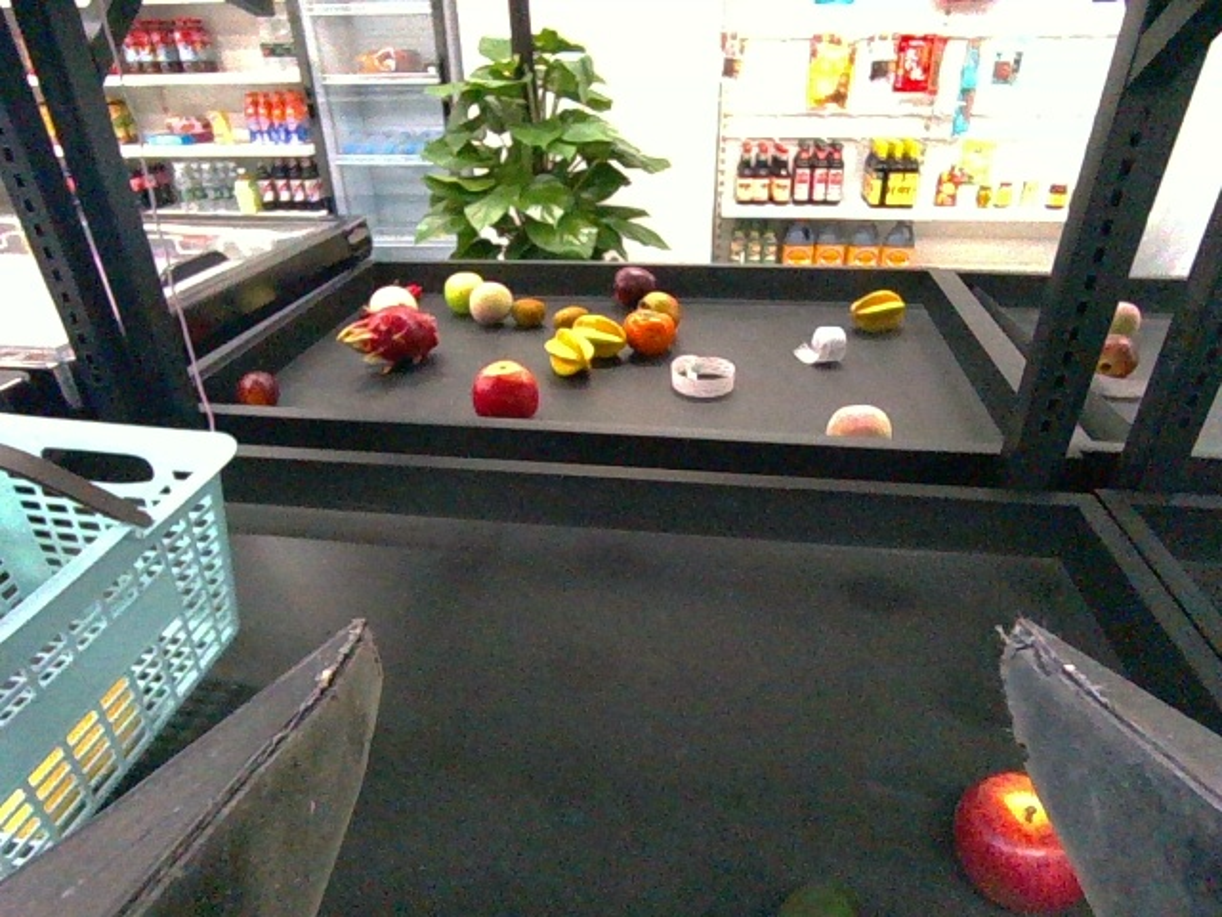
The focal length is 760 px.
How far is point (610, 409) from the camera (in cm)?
110.4
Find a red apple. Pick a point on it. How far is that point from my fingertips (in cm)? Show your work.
Where the fingertips would meet: pixel (671, 639), depth ≈ 10.0 cm
Red apple: pixel (506, 390), depth ≈ 103.9 cm
Forward = object depth − fingertip depth = 103.9 − 10.0 = 93.9 cm
Right of the fingertips ≈ -15.1 cm
Down from the fingertips ≈ -12.8 cm
Distance = √(forward² + right² + down²) = √(93.9² + (-15.1)² + (-12.8)²) = 96.0 cm
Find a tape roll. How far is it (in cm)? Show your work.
Pixel: (697, 377)
Opposite edges: (673, 377), (734, 377)
Size in pixels = 734 − 673 = 61 px
Physical size ≈ 9.2 cm
Distance = focal length × physical size ÷ size in pixels = 760 × 9.2 ÷ 61 = 114.6 cm
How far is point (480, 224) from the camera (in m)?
2.138
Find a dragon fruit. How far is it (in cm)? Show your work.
Pixel: (392, 335)
Opposite edges: (355, 349), (436, 326)
Size in pixels = √((436 − 355)² + (349 − 326)²) = 84 px
Physical size ≈ 13.7 cm
Distance = focal length × physical size ÷ size in pixels = 760 × 13.7 ÷ 84 = 124.0 cm
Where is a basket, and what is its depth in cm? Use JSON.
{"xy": [117, 612], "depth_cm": 49.2}
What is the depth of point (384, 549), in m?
0.829
